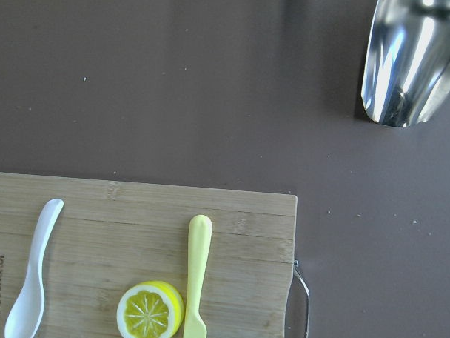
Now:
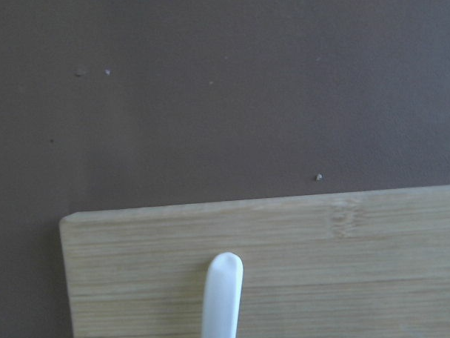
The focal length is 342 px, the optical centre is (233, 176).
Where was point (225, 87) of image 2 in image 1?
[80, 124]
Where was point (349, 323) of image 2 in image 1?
[108, 242]
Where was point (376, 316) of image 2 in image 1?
[120, 240]
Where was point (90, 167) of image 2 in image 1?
[13, 152]
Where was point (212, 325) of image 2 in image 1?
[39, 227]
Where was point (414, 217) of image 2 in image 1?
[143, 194]
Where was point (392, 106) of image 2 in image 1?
[152, 144]
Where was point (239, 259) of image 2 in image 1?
[62, 201]
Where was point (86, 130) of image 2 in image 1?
[14, 134]
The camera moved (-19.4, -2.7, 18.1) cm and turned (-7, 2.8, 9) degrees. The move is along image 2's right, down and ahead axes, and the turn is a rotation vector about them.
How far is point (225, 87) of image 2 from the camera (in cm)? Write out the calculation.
Match in image 1: (80, 124)
Lens distortion: small
With the camera's turn undone = (80, 124) rotated by (7, -2.8, -9) degrees = (46, 106)
Shift in x = 46 − 225 = -179 px
Pixels from centre = 46 − 233 = -187 px
Depth = (focal length × move right − pixels from centre × move ahead) ÷ shift = (342 × (-19.4) − (-187) × 18.1) ÷ (-179) = (-6634.8 − (-3384.7)) ÷ (-179) = -3250.1 ÷ (-179) = 18.2 cm
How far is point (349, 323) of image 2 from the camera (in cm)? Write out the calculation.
Match in image 1: (108, 242)
Lens distortion: small
With the camera's turn undone = (108, 242) rotated by (7, -2.8, -9) degrees = (100, 220)
Shift in x = 100 − 349 = -249 px
Pixels from centre = 100 − 233 = -133 px
Depth = (focal length × move right − pixels from centre × move ahead) ÷ shift = (342 × (-19.4) − (-133) × 18.1) ÷ (-249) = (-6634.8 − (-2407.3)) ÷ (-249) = -4227.5 ÷ (-249) = 17.0 cm
